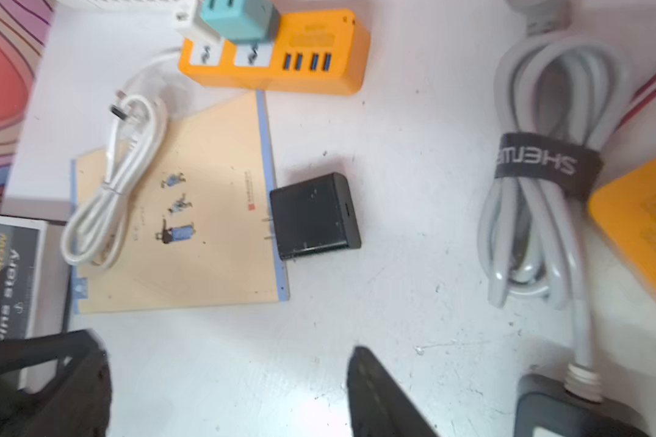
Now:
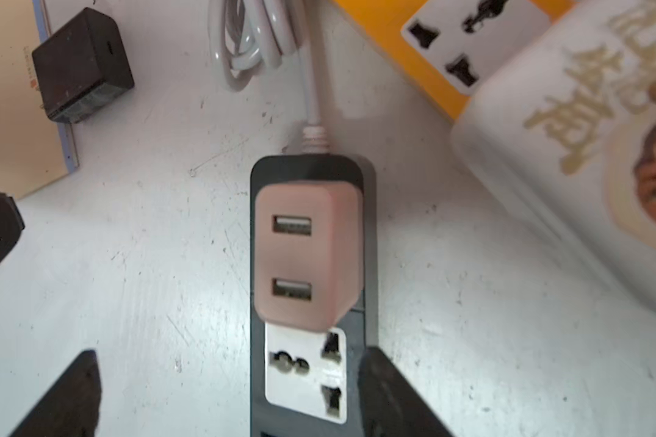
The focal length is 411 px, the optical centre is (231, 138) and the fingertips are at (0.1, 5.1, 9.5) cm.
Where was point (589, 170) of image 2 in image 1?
out of view
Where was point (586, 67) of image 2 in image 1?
out of view
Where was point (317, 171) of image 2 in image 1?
[602, 434]
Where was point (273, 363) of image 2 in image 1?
out of view
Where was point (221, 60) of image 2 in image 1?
[503, 283]
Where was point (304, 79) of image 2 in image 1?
[576, 315]
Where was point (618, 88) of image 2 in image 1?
out of view
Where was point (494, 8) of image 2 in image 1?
out of view
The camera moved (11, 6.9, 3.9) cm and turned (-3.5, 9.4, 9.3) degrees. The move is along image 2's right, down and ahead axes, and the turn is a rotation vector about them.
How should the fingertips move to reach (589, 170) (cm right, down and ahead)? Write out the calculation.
In image 1: out of view, so can't triangulate
Depth by eye ≈ 8.2 cm
Right of the camera = (x − centre x) × depth ÷ focal length = (589 − 231) × 8.2 ÷ 411 = 7.1 cm
Down from the camera = (y − centre y) × depth ÷ focal length = (170 − 138) × 8.2 ÷ 411 = 0.6 cm
From the fingertips = (right, down, depth) − fingertips = (7.1, 0.6, 8.2) − (0.1, 5.1, 9.5) = (7.0, -4.5, -1.3) cm
If I closed now, would that point be between the fingertips? no
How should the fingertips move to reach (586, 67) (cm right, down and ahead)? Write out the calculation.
In image 1: out of view, so can't triangulate
Depth by eye ≈ 8.4 cm
Right of the camera ≈ 7.3 cm
Down from the camera ≈ -1.3 cm
From the fingertips = (right, down, depth) − fingertips = (7.3, -1.3, 8.4) − (0.1, 5.1, 9.5) = (7.2, -6.4, -1.1) cm
If I closed now, would that point be between the fingertips? no
